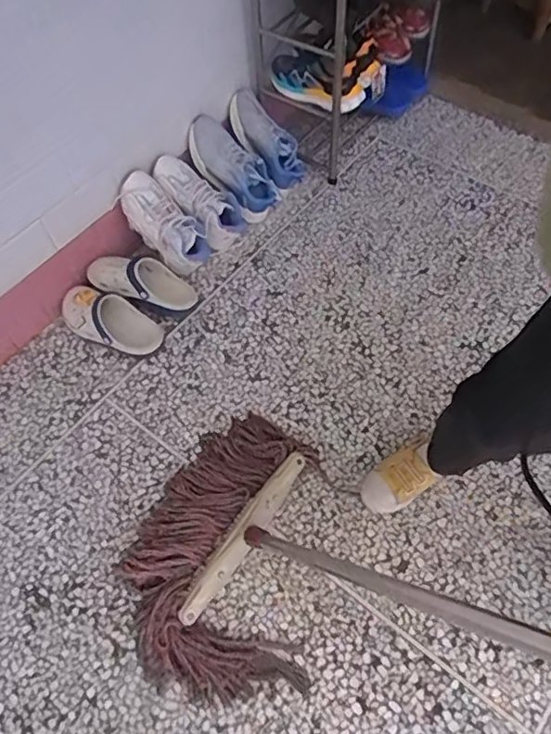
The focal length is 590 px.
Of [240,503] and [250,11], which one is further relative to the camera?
[250,11]

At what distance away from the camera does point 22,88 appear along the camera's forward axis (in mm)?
1435

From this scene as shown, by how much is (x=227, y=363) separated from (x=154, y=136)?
30.38 inches

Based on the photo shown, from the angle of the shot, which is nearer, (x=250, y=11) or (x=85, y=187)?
(x=85, y=187)

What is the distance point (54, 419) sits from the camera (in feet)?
5.049

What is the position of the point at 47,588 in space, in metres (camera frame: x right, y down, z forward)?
(-0.504, 0.492, 1.296)

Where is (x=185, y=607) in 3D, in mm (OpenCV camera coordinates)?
(-182, 483, 1175)

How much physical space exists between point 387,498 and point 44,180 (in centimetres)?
119.1

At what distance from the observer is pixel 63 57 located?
1.477 meters

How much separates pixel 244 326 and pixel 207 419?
322 mm

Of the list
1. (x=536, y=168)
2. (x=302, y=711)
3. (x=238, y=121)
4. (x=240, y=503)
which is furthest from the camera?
(x=536, y=168)

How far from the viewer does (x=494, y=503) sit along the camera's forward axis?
1.318 m

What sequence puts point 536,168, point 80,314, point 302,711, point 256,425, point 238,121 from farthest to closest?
point 536,168 → point 238,121 → point 80,314 → point 256,425 → point 302,711

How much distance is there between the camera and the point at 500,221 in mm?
2041

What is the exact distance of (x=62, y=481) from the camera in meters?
1.427

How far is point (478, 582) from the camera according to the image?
121.5cm

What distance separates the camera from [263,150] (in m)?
1.967

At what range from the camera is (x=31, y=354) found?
1.702 m

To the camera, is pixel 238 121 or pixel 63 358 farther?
pixel 238 121

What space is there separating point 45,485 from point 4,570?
20.8 cm

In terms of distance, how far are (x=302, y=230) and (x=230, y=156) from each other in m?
0.335

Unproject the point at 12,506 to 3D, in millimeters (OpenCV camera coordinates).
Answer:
(-639, 339, 1422)

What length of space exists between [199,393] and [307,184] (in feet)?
3.332
